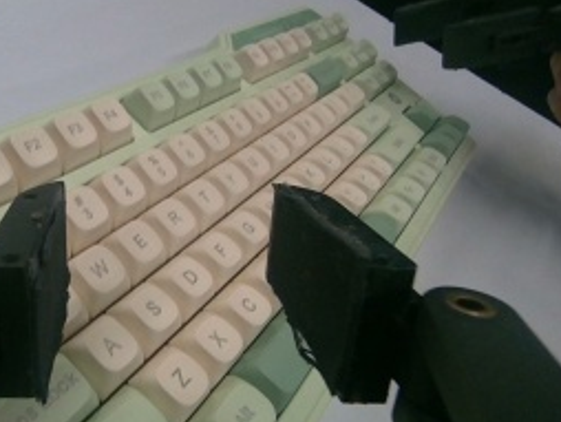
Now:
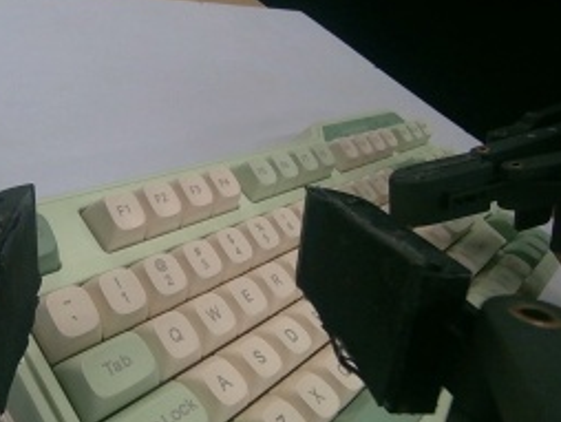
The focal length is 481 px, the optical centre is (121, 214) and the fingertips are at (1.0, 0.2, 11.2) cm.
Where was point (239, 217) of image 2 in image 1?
[131, 152]
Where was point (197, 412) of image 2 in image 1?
[79, 386]
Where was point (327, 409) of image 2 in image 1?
[229, 352]
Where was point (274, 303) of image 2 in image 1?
[172, 244]
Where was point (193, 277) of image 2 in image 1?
[74, 231]
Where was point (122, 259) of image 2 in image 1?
out of view
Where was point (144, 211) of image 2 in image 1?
[11, 164]
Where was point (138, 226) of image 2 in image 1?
[4, 183]
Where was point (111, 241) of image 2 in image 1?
out of view
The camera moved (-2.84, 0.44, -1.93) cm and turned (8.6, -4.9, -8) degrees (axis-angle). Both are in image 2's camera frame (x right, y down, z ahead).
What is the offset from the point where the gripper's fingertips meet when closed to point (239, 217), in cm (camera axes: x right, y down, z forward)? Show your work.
Match in image 1: (131, 152)
Lens distortion: small
Without the rotation = (131, 152) rotated by (-8.6, 4.9, 8) degrees = (176, 229)
Disparity in x = 176 - 239 = -63 px
Pixels from centre = 176 - 121 = 55 px
Depth = (focal length · move right - pixels from centre · move ahead) / disparity = (481 · (-2.84) - 55 · (-1.93)) / (-63) = (-1366.04 - (-106.15)) / (-63) = -1259.89 / (-63) = 20.0 cm
Right of the camera = (x - centre x) · depth / focal length = (239 - 121) · 20.0 / 481 = 4.9 cm
Down from the camera = (y - centre y) · depth / focal length = (217 - 214) · 20.0 / 481 = 0.1 cm
Offset = (right, down, depth) - fingertips = (4.9, 0.1, 20.0) - (1.0, 0.2, 11.2) = (3.9, -0.1, 8.8) cm
Between the fingers? no
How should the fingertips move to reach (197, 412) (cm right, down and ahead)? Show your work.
Match in image 1: (79, 386)
Lens distortion: small
Without the rotation = (79, 386) rotated by (-8.6, 4.9, 8) degrees = (89, 466)
Disparity in x = 89 - 197 = -108 px
Pixels from centre = 89 - 121 = -32 px
Depth = (focal length · move right - pixels from centre · move ahead) / disparity = (481 · (-2.84) - (-32) · (-1.93)) / (-108) = (-1366.04 - 61.76) / (-108) = -1427.8 / (-108) = 13.2 cm
Right of the camera = (x - centre x) · depth / focal length = (197 - 121) · 13.2 / 481 = 2.1 cm
Down from the camera = (y - centre y) · depth / focal length = (412 - 214) · 13.2 / 481 = 5.4 cm
Offset = (right, down, depth) - fingertips = (2.1, 5.4, 13.2) - (1.0, 0.2, 11.2) = (1.1, 5.2, 2.0) cm
Between the fingers? no
